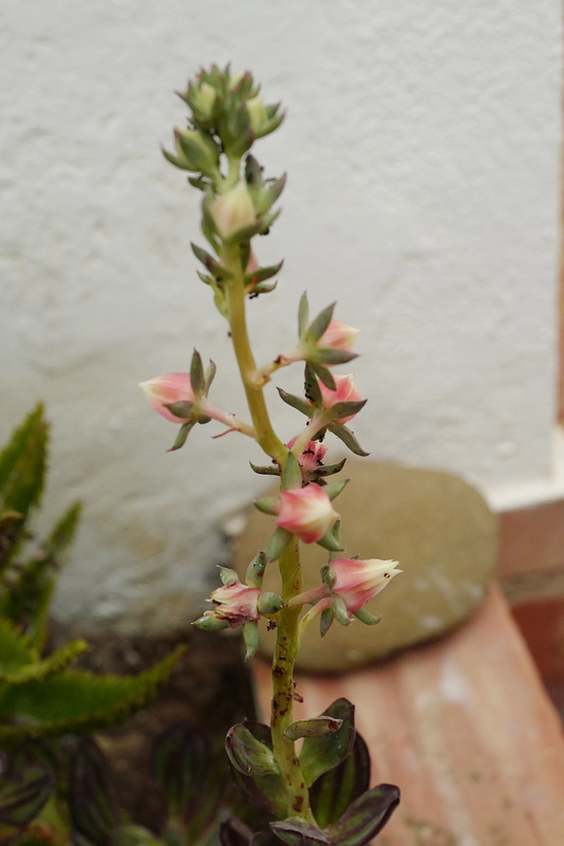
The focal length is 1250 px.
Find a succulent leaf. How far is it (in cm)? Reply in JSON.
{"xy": [329, 743], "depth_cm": 23.4}
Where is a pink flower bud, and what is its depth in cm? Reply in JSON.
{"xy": [360, 580], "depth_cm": 20.6}
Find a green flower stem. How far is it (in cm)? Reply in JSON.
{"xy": [287, 685], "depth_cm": 22.0}
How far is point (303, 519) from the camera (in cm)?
19.4
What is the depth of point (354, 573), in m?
0.207
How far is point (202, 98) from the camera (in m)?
0.201
